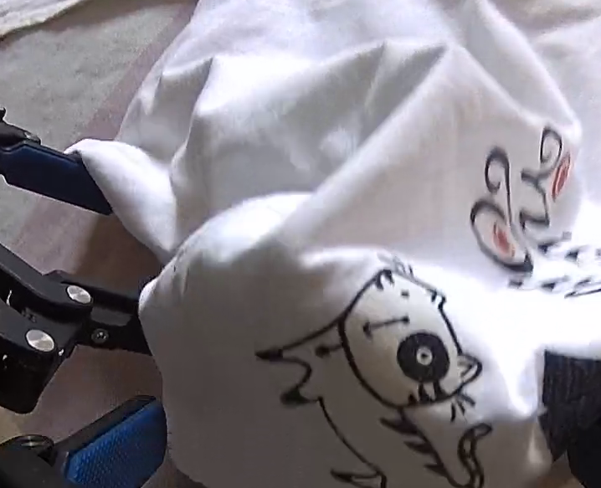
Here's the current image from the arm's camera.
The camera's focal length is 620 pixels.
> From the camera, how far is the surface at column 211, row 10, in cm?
Roughly 30.8 cm.
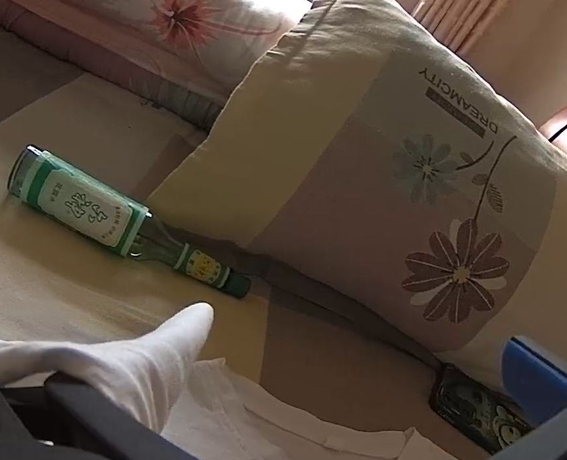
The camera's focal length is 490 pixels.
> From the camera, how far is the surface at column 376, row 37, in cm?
Roughly 49.3 cm.
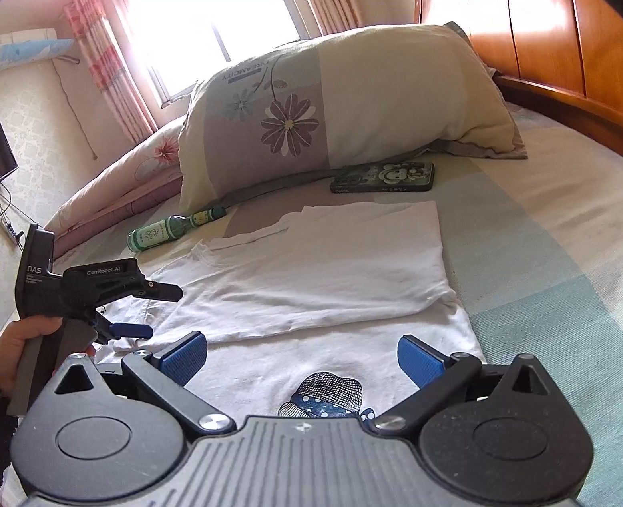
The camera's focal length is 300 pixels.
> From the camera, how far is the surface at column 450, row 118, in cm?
Roughly 40.3 cm.
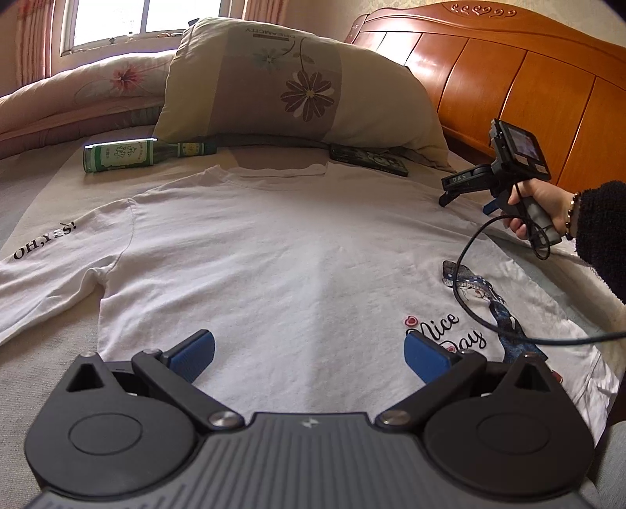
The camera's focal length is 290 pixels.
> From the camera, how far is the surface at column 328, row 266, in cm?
Roughly 26.6 cm.
